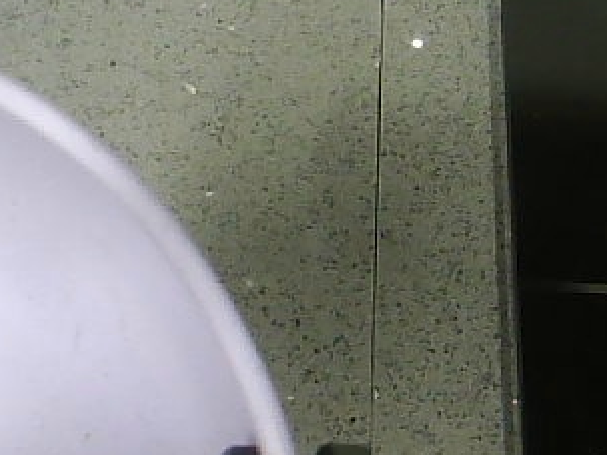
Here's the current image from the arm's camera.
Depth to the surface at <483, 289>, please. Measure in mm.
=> 422
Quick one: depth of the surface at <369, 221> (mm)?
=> 439
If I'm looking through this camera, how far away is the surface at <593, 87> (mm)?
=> 481
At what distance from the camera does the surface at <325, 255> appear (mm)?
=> 430
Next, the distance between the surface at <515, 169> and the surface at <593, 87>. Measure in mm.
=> 65
